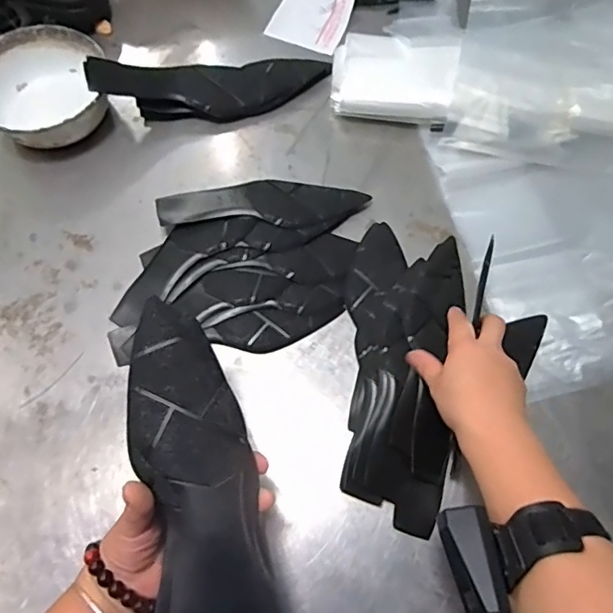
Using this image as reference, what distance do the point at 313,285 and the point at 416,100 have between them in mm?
260

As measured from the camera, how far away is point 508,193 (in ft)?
1.995

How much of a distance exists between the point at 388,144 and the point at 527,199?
181 mm

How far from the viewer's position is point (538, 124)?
60.8 centimetres

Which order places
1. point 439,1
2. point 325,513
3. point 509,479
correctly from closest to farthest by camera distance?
point 509,479
point 325,513
point 439,1

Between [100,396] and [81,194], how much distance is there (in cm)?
24.0

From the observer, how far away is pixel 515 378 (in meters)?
0.449

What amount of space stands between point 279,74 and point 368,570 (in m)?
0.572

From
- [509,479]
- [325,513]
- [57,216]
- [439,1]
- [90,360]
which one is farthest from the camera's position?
[439,1]

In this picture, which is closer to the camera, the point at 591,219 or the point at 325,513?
the point at 325,513

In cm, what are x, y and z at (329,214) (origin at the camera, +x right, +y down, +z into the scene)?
(2.7, -10.4, 58.9)

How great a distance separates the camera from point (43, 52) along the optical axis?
0.646 metres

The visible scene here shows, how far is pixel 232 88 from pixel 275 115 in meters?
0.062

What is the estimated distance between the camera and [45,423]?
0.523m

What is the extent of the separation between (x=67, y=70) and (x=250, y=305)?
0.393 m

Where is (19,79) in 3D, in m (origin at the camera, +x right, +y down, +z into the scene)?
(-0.347, -0.277, 0.648)

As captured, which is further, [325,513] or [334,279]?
[334,279]

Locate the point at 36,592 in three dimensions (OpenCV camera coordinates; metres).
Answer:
(-0.236, 0.250, 0.472)

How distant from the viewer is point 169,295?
1.858 ft

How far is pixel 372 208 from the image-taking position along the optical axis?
2.008ft

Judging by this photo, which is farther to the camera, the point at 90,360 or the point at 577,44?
the point at 577,44

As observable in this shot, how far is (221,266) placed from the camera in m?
0.568

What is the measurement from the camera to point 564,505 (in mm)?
354
